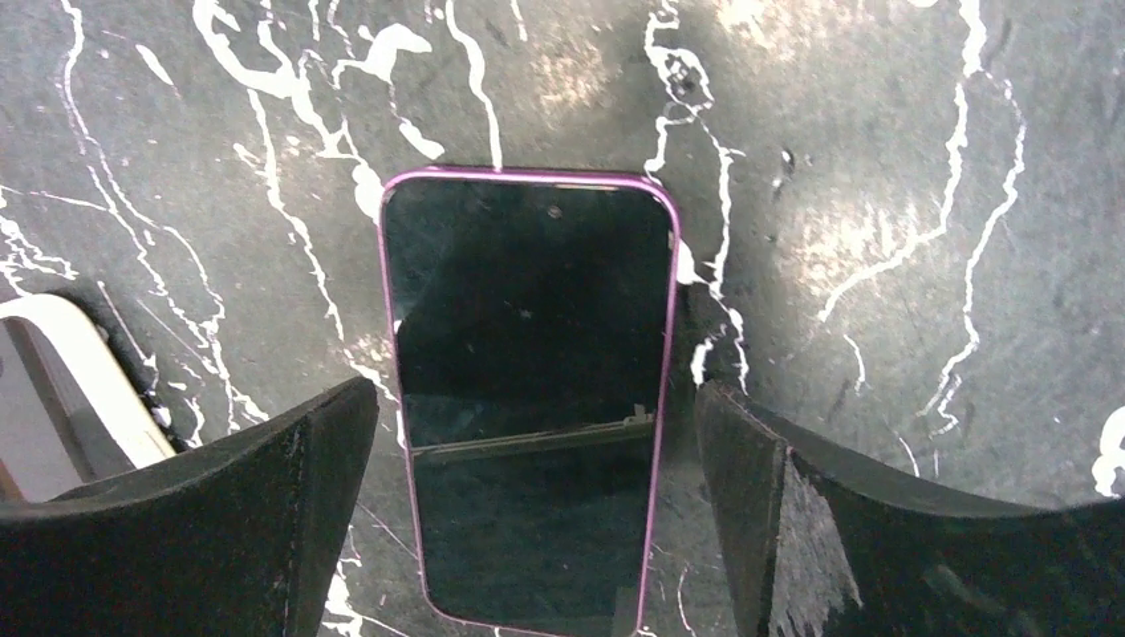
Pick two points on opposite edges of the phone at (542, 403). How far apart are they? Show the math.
Real size ≈ 7.2 cm
Edge pixels: (399, 395), (663, 410)
Size in the image = √((663 - 399)² + (410 - 395)²) = 264 px
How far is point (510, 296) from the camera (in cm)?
14.2
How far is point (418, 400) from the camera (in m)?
0.16
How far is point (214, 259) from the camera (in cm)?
15.8
